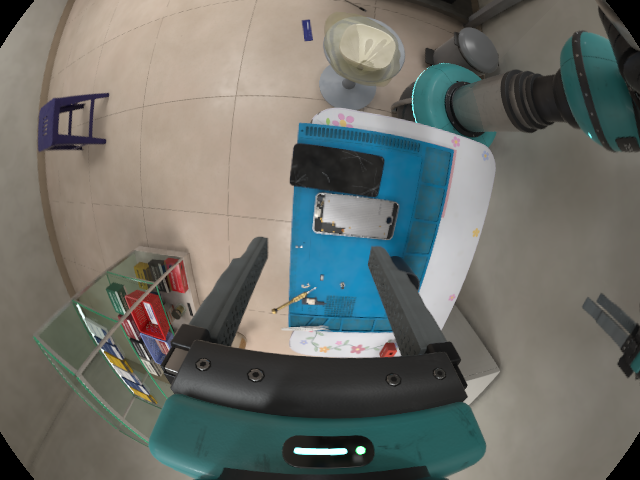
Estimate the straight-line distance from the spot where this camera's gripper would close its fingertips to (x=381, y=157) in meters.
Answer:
0.273

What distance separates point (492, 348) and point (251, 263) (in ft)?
3.404

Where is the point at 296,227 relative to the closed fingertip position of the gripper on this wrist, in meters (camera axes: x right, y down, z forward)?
(-0.044, -0.032, 0.256)

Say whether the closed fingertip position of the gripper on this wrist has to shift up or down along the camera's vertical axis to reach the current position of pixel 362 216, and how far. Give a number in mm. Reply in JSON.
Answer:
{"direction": "up", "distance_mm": 53}

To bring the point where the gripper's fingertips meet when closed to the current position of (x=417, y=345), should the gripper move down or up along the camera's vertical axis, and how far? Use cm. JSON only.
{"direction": "down", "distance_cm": 3.3}

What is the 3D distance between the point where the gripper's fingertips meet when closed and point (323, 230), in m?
0.259

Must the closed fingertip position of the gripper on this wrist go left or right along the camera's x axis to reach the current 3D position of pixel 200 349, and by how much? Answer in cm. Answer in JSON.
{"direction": "left", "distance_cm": 3.4}

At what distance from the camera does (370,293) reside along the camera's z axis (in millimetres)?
484

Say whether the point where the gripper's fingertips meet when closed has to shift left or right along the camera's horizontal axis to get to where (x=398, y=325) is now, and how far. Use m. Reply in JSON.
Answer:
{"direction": "right", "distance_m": 0.038}

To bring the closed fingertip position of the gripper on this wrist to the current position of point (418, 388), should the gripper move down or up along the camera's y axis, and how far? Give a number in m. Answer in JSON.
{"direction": "down", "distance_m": 0.031}

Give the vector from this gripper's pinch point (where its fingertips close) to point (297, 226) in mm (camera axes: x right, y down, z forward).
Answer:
(-42, -34, 255)

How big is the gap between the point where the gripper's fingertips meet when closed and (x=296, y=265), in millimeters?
294

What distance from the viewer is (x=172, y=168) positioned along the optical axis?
0.975m

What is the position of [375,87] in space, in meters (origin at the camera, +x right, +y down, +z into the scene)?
(0.252, -0.694, 0.838)

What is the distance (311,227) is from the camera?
0.424m

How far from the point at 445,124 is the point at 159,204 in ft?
4.610

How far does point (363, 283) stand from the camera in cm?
47.3

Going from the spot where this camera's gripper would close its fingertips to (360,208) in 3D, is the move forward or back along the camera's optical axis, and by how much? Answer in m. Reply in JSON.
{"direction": "forward", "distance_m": 0.241}

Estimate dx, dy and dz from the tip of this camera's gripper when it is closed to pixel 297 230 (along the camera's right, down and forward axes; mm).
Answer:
(-42, -27, 258)

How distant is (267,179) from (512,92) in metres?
0.992
